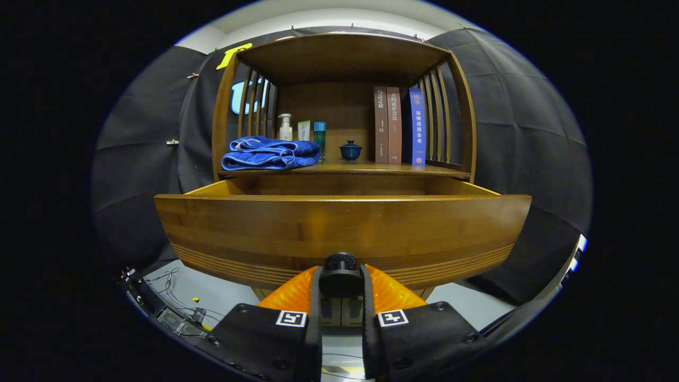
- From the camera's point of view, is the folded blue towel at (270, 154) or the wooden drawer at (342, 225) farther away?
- the folded blue towel
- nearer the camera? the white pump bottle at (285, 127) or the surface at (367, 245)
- the surface at (367, 245)
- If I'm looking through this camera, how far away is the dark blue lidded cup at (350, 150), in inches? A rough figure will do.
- 20 in
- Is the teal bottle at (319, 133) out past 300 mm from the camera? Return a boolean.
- true
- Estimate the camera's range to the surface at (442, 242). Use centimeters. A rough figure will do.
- 15 cm
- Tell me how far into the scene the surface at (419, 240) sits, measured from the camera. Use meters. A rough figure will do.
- 0.15 m
